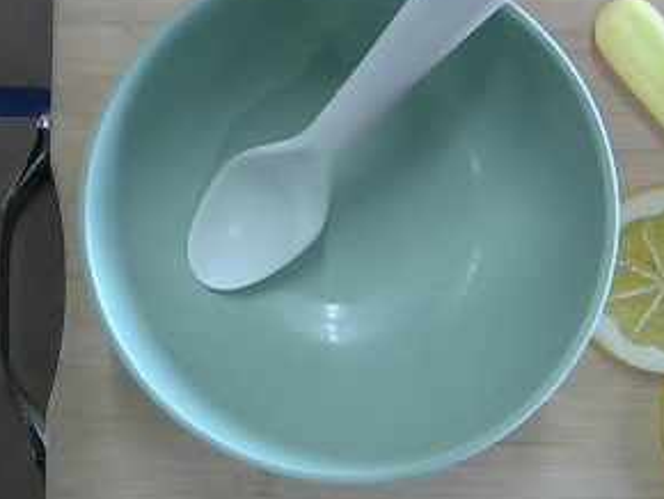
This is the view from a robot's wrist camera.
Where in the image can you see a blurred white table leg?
not visible
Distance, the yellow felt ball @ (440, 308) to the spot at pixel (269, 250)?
no yellow felt ball visible
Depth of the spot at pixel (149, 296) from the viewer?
around 29.4 cm
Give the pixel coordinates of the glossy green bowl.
(349, 323)
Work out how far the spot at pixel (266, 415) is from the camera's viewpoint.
around 29.2 cm
